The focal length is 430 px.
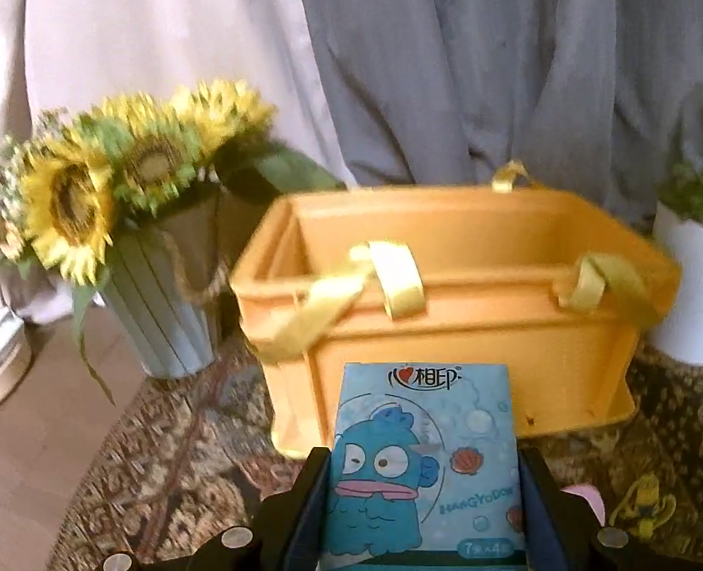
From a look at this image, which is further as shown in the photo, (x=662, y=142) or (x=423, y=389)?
(x=662, y=142)

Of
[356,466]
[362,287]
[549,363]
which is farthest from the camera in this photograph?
[549,363]

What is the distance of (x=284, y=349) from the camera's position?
240 millimetres

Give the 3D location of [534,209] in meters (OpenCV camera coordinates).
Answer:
(0.172, -0.078, 0.380)

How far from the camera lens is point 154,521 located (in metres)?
0.247

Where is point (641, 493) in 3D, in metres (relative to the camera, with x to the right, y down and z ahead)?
(0.182, 0.130, 0.200)

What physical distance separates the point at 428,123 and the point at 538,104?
11.7 centimetres

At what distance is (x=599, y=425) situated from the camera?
0.275m

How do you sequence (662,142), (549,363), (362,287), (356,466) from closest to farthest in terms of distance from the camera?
(356,466) < (362,287) < (549,363) < (662,142)

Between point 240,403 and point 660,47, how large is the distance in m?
0.578

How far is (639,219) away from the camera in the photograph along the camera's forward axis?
0.489 metres

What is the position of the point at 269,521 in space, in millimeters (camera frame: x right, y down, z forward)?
(-19, 49, 80)

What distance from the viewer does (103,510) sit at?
0.837 feet

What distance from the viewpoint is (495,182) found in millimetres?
381

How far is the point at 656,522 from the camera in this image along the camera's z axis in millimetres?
186

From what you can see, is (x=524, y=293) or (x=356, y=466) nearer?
(x=356, y=466)

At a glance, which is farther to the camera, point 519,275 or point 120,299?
point 120,299

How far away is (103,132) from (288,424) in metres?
0.255

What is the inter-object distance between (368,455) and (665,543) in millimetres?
245

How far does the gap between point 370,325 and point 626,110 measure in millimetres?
446

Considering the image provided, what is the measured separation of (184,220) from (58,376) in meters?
0.284

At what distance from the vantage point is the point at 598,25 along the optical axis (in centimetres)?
31.1

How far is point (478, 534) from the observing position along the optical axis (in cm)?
8.5
